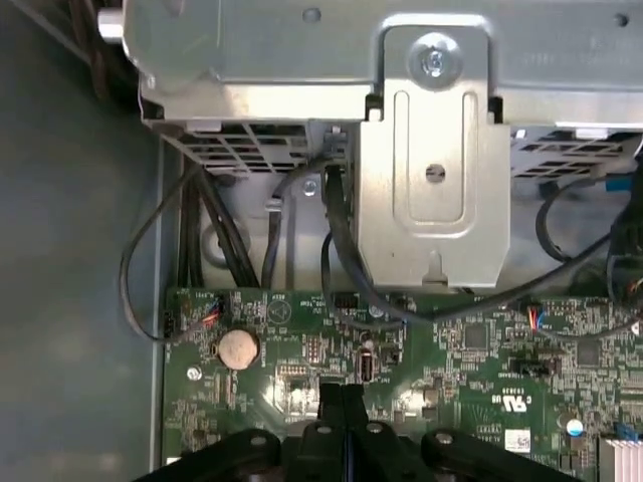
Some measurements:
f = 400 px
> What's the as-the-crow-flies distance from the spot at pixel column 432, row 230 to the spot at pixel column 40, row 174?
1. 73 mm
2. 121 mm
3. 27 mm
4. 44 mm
2. 121 mm
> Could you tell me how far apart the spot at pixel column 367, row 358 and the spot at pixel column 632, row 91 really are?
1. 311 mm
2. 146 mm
2. 146 mm
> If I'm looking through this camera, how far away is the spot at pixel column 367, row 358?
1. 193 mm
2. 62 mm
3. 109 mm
1. 193 mm
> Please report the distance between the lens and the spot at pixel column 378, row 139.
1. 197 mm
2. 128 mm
2. 128 mm
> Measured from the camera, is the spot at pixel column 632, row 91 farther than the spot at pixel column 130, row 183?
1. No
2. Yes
1. No
